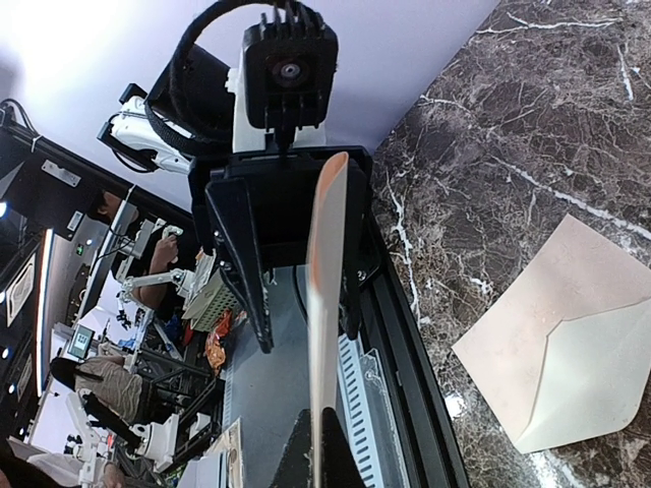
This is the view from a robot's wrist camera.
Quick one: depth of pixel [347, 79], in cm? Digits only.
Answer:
58
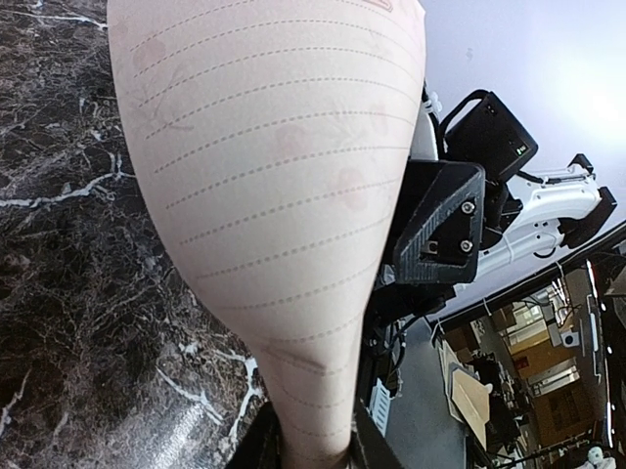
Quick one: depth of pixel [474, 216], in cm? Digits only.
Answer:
16
